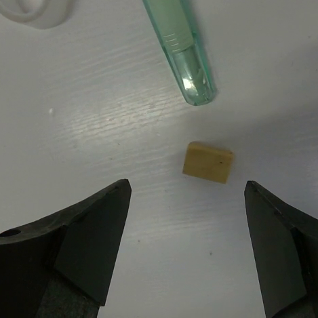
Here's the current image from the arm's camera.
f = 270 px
Is the small tan eraser block at <207, 162> still farther away than 0.02 m along the line the tool tip is pointing?
(a) Yes
(b) No
-> a
For alignment with the small tan eraser block at <207, 162>, is a left correction of the hand required?
(a) No
(b) Yes
-> a
What's the fingertip-to-target distance if the target is the green highlighter at <178, 46>?
(a) 0.044 m
(b) 0.398 m
(c) 0.191 m
(d) 0.091 m
-> d
